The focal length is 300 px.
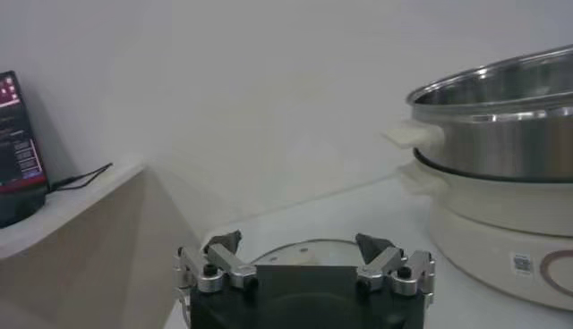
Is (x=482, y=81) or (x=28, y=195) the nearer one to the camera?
(x=482, y=81)

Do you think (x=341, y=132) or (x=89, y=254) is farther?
(x=89, y=254)

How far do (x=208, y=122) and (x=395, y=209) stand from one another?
0.42 metres

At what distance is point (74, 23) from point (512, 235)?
791mm

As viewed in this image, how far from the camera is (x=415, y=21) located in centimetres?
58.6

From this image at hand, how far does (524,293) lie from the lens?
29.8 centimetres

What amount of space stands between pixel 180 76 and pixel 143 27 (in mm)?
115

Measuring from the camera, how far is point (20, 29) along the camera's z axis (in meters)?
0.58

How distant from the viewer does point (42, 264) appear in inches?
28.56

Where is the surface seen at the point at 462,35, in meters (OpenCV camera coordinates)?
(0.357, -0.266, 0.597)

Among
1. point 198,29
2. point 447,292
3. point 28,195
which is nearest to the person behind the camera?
point 447,292

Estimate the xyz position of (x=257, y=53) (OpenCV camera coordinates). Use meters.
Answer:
(-0.062, -0.229, 0.599)

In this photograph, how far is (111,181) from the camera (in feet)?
1.78

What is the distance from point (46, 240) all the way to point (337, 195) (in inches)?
27.95

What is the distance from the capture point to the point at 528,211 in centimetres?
26.4

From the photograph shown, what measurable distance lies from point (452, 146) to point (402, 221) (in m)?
0.24

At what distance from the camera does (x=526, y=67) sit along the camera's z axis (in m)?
0.42

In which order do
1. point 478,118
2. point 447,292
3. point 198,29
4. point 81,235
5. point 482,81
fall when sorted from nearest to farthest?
1. point 478,118
2. point 447,292
3. point 482,81
4. point 198,29
5. point 81,235

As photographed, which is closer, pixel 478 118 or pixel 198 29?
pixel 478 118

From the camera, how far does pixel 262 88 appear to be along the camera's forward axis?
0.62 meters

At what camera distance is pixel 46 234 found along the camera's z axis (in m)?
0.39

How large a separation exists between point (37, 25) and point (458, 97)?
786mm

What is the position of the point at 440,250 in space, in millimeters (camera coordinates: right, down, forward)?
(217, 122, 418)
